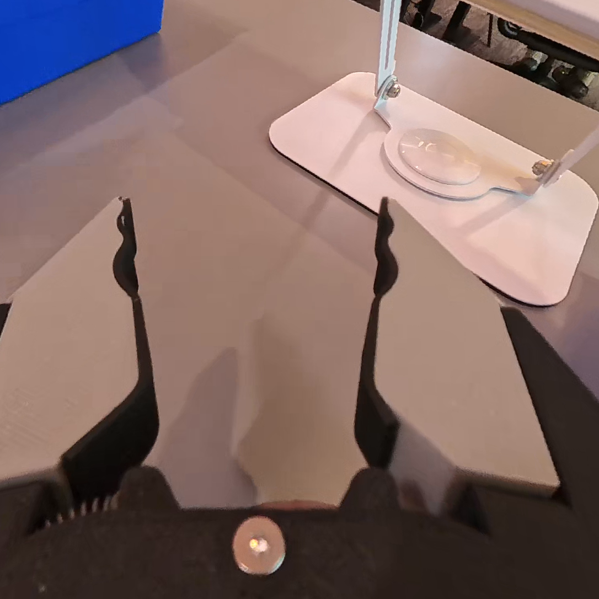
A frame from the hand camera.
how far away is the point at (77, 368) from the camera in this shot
2.9 in.
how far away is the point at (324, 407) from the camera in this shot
8.6 in.
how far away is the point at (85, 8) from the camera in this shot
11.0 in.
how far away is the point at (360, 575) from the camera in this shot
2.1 in.
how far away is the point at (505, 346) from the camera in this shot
3.4 in.
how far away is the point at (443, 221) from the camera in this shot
12.0 in.
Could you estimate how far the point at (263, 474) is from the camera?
7.7 in.
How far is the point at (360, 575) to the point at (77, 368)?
2.1 in.
